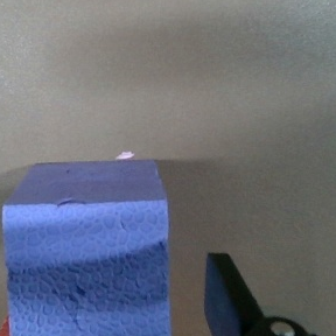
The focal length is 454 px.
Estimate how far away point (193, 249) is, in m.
0.222
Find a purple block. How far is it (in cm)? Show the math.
Pixel: (87, 270)
Edge pixels: (5, 261), (168, 256)
Apparent size = √((168 − 5)² + (261 − 256)²) = 163 px
True size ≈ 5.8 cm
Depth = focal length × true size / apparent size = 454 × 5.8 / 163 = 16.2 cm
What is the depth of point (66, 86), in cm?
21.6
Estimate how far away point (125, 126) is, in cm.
21.7
